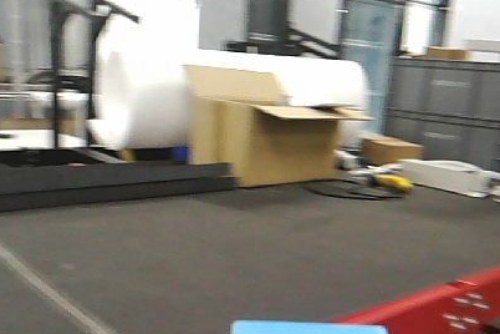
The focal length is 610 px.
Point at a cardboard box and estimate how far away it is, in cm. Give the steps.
Location: (381, 148)
Endpoints: (361, 150), (422, 150)
Size in pixels = 422 − 361 = 61 px
Physical size ≈ 23.5 cm
Distance from the camera = focal length × physical size ÷ size in pixels = 610 × 23.5 ÷ 61 = 235.0 cm
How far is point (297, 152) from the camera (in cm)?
190.3
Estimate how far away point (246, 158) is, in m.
1.765
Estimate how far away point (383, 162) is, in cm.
234.5
